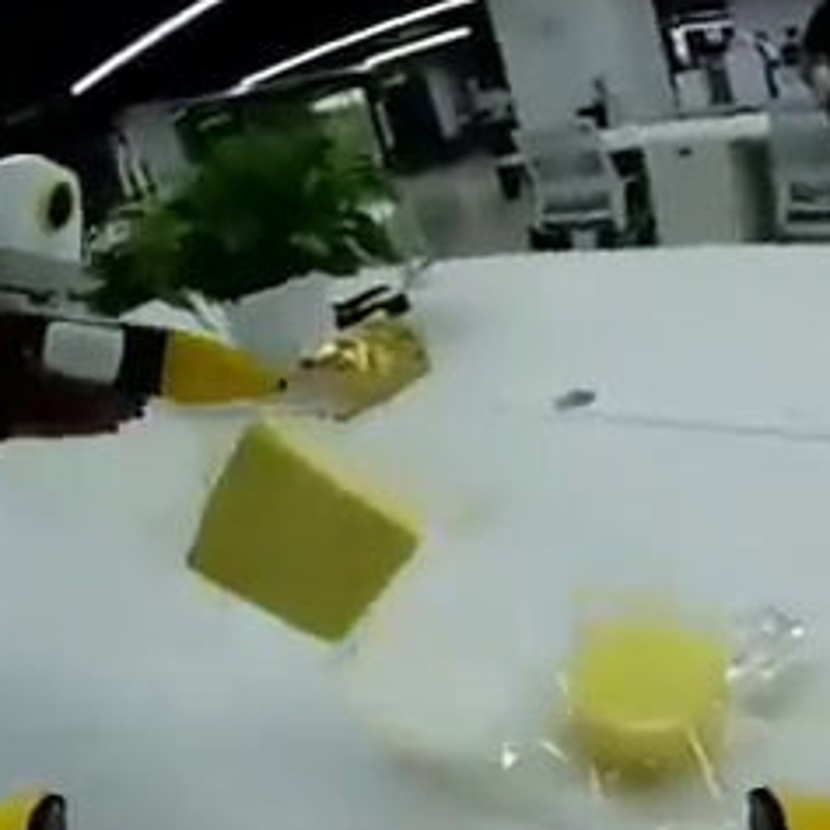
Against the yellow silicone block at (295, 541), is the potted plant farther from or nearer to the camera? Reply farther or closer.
Farther
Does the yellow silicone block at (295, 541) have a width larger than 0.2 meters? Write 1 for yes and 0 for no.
0
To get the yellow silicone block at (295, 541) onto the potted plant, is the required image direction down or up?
Up
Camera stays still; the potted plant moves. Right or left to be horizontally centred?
Right
